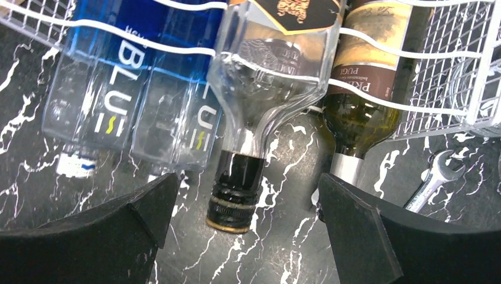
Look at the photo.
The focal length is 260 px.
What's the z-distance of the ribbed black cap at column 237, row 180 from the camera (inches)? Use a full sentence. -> The distance from the camera to the ribbed black cap at column 237, row 180 is 5.8 in.
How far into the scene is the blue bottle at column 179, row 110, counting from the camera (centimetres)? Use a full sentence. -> From where the picture was taken, the blue bottle at column 179, row 110 is about 23.7 cm away.
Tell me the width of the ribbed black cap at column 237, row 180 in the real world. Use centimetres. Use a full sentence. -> The breadth of the ribbed black cap at column 237, row 180 is about 2.7 cm.
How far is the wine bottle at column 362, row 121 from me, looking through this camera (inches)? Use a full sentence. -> In this image, the depth of the wine bottle at column 362, row 121 is roughly 9.3 in.
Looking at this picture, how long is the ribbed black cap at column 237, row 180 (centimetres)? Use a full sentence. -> The object referred to as the ribbed black cap at column 237, row 180 is roughly 4.5 cm long.
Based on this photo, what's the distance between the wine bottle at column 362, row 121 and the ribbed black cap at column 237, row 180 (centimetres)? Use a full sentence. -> The vector from the wine bottle at column 362, row 121 to the ribbed black cap at column 237, row 180 has a length of 14.7 cm.
